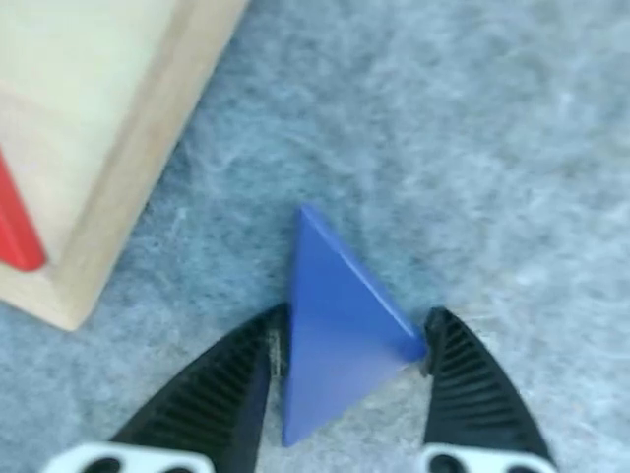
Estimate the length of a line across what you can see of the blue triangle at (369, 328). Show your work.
True span ≈ 3.1 cm
Edges: (289, 325), (420, 331)
Span in the image = √((420 - 289)² + (331 - 325)²) = 131 px
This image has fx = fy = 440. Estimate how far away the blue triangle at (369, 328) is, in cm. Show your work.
Distance from the camera = focal length × true span / span in the image = 440 × 3.1 / 131 = 10.4 cm
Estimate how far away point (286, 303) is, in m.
0.109
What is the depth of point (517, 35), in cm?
9.1
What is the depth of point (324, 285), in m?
0.101
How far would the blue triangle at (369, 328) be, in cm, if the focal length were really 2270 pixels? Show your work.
Distance from the camera = focal length × true span / span in the image = 2270 × 3.1 / 131 = 53.7 cm
